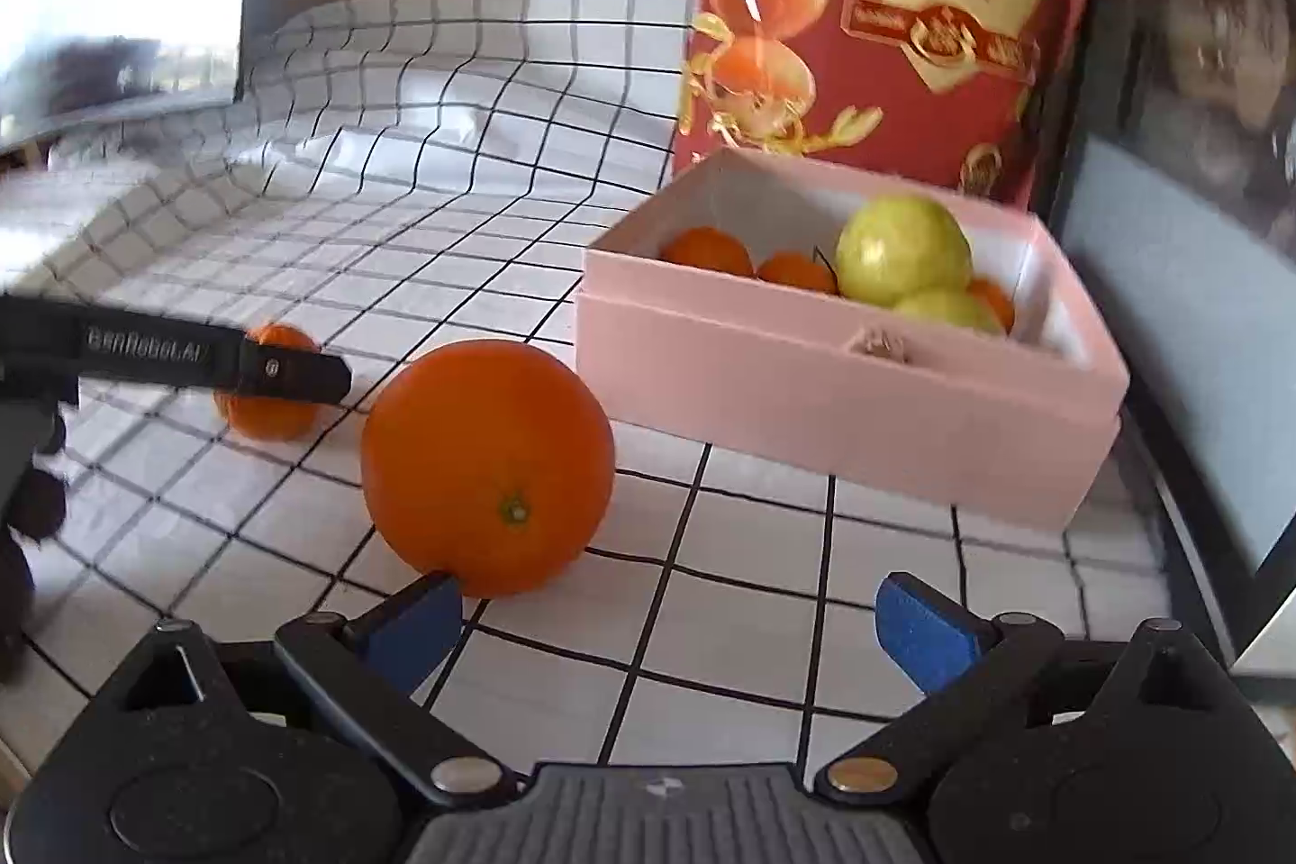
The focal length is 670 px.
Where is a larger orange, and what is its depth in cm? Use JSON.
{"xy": [489, 459], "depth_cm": 15.7}
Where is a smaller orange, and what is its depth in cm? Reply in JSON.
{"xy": [710, 249], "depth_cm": 30.3}
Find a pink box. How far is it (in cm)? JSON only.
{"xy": [984, 423], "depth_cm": 20.7}
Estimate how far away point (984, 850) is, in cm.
4.2
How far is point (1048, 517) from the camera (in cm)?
21.7
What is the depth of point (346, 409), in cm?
25.2
